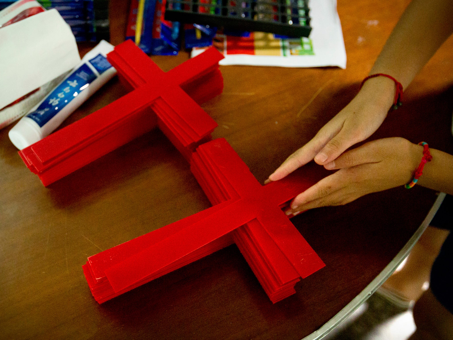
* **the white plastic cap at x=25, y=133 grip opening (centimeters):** 3.4
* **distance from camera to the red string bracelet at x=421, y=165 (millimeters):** 434
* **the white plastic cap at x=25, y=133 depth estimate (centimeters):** 43.6
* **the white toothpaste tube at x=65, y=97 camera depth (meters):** 0.466
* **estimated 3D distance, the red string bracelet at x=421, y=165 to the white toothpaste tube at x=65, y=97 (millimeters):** 396
